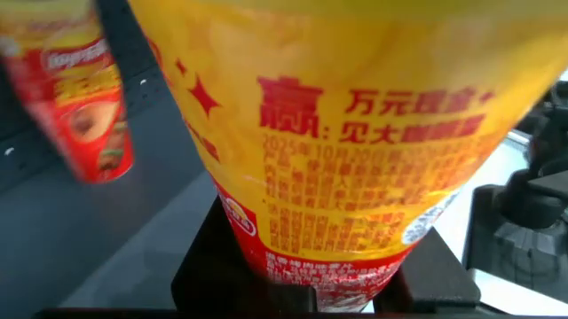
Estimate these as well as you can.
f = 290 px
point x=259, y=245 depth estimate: 6.1 cm
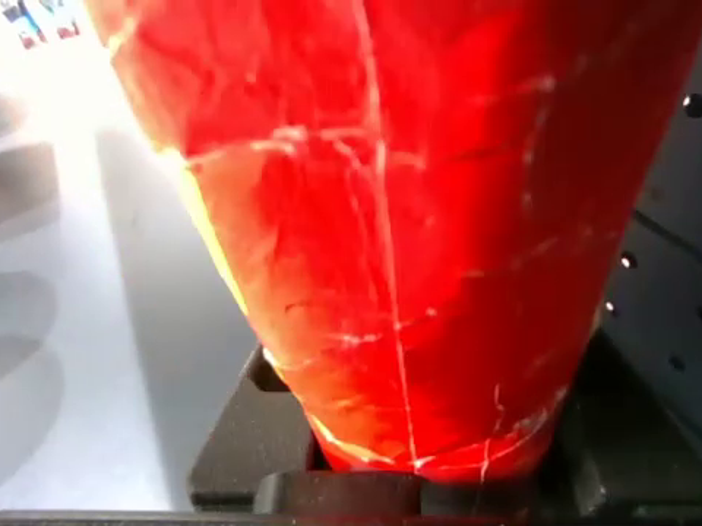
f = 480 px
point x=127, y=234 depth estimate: 26.3 cm
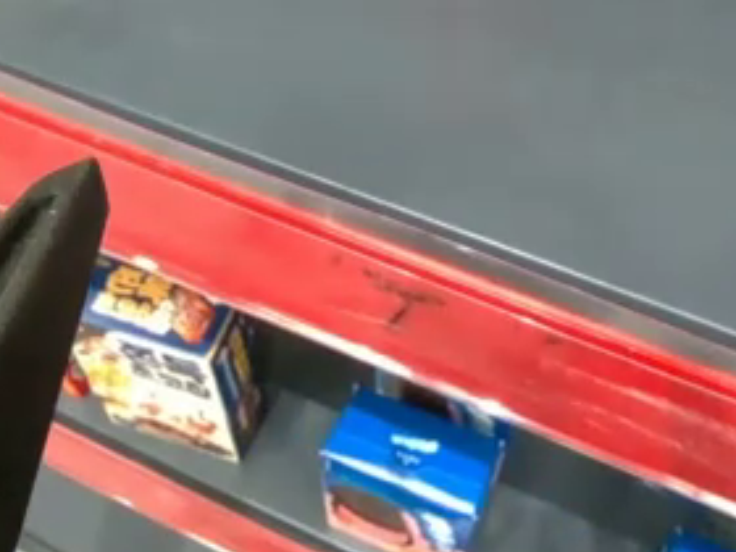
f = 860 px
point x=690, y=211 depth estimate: 26.6 cm
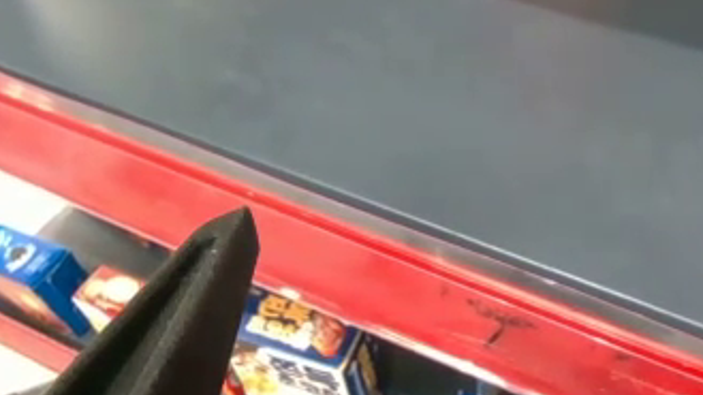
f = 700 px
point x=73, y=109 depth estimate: 33.1 cm
